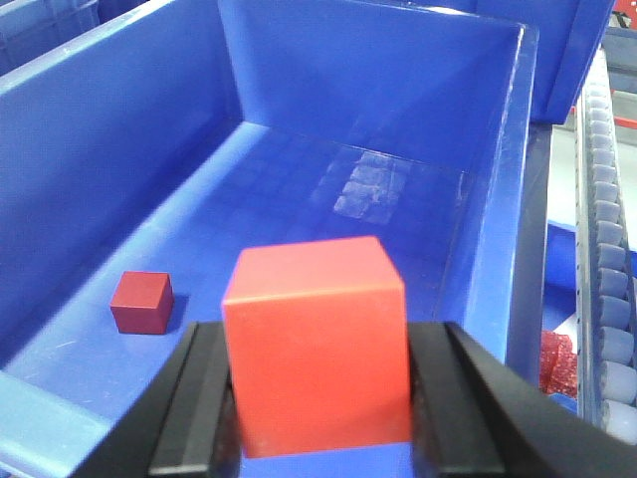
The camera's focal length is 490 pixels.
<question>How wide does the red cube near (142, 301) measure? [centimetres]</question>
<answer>4.6 centimetres</answer>
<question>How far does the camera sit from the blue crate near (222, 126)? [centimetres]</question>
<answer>60.9 centimetres</answer>
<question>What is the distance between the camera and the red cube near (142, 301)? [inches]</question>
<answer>14.8 inches</answer>
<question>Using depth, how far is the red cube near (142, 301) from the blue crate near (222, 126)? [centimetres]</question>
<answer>29.4 centimetres</answer>
